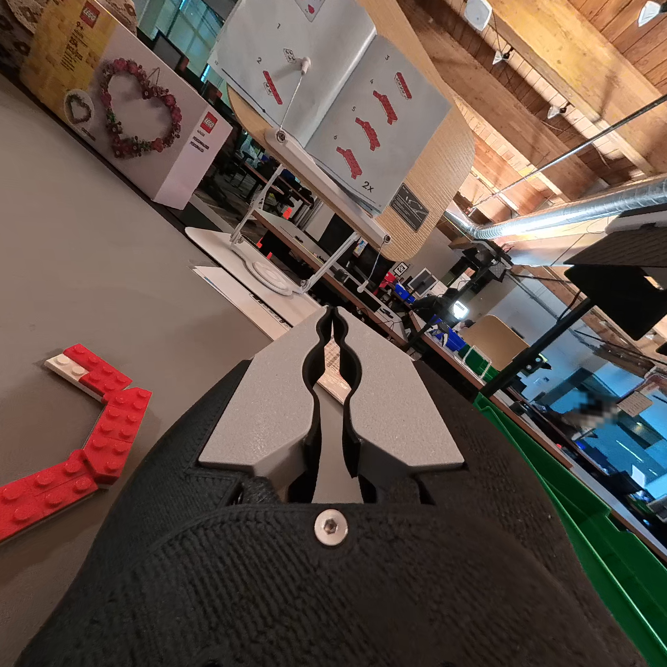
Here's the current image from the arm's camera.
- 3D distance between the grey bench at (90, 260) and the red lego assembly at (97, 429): 15 cm.
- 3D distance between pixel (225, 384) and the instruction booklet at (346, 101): 40 cm.
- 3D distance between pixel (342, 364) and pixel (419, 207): 42 cm.
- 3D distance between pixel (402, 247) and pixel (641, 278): 35 cm.
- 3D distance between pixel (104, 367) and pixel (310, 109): 36 cm.
